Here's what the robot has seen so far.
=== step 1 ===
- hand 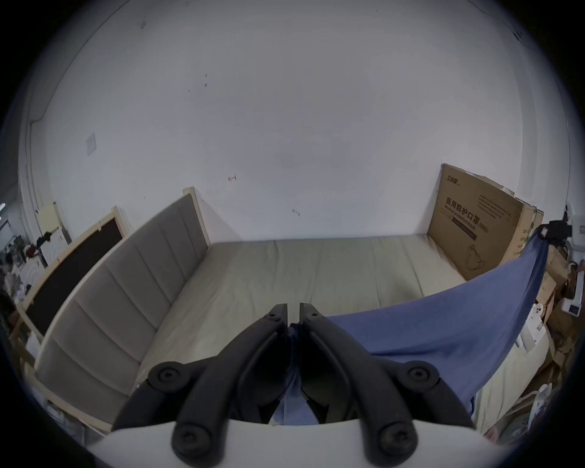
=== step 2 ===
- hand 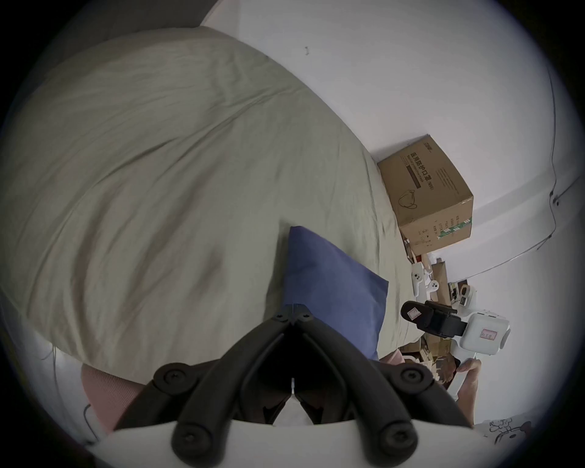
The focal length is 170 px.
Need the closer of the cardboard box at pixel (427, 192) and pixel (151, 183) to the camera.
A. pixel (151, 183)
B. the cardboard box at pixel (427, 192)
A
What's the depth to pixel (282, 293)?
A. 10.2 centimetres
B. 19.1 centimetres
B
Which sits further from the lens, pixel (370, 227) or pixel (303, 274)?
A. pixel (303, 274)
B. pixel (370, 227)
B
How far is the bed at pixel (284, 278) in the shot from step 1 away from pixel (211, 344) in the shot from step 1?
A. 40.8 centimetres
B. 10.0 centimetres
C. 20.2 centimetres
A
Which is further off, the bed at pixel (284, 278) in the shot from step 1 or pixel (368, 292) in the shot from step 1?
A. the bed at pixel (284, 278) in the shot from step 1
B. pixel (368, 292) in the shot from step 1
A
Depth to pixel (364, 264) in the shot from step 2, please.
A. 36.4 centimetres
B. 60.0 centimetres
A
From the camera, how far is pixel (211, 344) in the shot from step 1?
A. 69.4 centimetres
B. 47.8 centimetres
B
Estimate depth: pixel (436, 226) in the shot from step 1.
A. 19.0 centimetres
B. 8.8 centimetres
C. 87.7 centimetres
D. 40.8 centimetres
C
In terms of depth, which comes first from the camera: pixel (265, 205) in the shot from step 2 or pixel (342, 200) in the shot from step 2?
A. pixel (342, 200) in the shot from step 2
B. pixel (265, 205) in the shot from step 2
B
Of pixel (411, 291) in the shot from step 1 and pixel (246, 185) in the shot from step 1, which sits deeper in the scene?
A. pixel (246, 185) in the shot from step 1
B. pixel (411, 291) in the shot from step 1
A
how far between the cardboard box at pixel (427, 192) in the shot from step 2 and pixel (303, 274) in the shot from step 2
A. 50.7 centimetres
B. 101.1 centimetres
B
